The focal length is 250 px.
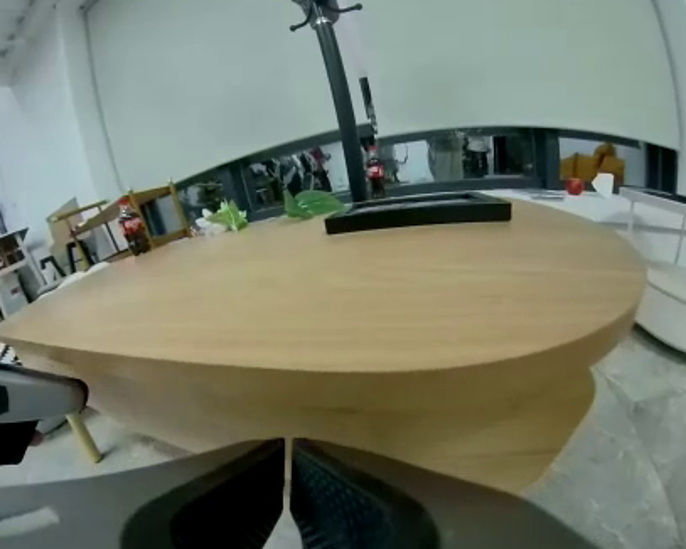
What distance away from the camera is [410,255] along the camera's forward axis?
14.0cm

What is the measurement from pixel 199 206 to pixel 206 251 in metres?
1.52

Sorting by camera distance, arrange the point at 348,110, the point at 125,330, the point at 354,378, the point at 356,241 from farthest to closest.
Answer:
the point at 348,110 → the point at 356,241 → the point at 125,330 → the point at 354,378

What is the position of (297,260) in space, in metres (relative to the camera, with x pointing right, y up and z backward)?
(-0.030, 0.010, -0.170)

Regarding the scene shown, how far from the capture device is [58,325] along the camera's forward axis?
12.8cm

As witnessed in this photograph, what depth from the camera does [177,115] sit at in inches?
47.30

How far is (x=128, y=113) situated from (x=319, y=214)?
184.2 centimetres

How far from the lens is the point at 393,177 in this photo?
1318mm

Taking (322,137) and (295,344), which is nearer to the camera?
(295,344)

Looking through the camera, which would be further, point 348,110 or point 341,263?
point 348,110

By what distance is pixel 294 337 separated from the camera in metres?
0.08

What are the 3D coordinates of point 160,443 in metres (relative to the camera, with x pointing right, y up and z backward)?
(-0.455, -0.433, -0.461)

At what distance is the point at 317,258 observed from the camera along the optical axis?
166mm

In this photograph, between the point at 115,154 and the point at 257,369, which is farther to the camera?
the point at 115,154

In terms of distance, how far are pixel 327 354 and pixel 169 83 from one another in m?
1.85

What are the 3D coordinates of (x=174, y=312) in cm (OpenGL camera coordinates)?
(-8.8, -1.8, -11.4)

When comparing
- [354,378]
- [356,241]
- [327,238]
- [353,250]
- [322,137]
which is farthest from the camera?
[322,137]

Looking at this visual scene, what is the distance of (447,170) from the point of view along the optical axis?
1302 millimetres

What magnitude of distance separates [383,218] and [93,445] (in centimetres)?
83.8

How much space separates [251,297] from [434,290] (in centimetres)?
8.1

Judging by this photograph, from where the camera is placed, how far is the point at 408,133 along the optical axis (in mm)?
1120

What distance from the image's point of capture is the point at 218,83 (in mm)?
1117

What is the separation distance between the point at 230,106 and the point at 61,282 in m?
1.44
